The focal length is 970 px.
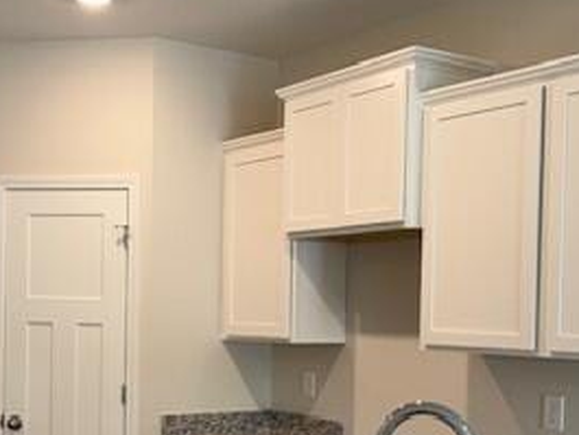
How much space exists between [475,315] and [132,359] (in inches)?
64.9

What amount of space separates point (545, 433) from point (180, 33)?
220 centimetres

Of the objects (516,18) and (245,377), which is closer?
(516,18)

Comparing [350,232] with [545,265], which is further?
[350,232]

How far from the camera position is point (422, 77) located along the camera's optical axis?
3.36 m

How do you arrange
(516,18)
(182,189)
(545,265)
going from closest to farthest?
(545,265) < (516,18) < (182,189)

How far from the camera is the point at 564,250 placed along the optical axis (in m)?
2.86

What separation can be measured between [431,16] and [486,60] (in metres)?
0.37

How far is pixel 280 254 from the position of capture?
13.3ft

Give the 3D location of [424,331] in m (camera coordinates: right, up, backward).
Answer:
(0.45, -0.38, -3.26)

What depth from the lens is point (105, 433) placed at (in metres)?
4.09

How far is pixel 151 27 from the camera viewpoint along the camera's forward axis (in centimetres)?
411

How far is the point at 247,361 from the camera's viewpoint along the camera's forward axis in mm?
4434

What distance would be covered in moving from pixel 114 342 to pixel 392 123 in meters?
1.58

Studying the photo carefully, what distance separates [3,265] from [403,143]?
1.90m

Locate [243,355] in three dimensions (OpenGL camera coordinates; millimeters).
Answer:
(-212, -634, -4416)

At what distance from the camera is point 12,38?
425cm

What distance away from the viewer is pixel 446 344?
10.5 ft

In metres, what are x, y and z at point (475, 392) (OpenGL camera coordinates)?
(0.67, -0.64, -3.55)

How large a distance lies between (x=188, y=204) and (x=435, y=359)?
1.31 m

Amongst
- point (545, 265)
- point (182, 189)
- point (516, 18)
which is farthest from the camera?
point (182, 189)

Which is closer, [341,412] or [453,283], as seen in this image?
[453,283]

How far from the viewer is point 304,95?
148 inches
